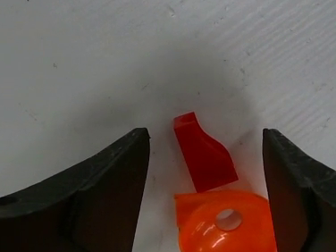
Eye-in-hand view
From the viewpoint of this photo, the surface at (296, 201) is 0.086 meters away.
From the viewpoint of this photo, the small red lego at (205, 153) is 0.148 meters away.
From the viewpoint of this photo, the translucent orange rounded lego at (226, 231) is 0.166 meters away.
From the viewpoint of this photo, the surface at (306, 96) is 0.152 meters away.
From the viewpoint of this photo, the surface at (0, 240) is 0.056 meters away.
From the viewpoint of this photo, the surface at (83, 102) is 0.157 meters away.
